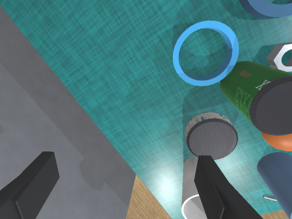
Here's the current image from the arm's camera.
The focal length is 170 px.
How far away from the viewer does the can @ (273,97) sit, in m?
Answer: Close to 0.177 m.
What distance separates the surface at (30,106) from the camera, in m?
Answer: It's about 0.514 m away.
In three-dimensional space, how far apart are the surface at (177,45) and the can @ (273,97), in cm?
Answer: Estimated: 14.2 cm.
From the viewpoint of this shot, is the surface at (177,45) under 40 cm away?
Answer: yes
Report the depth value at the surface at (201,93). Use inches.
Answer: Roughly 12.1 in from the viewpoint.
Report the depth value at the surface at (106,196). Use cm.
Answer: It's roughly 60.5 cm from the lens.
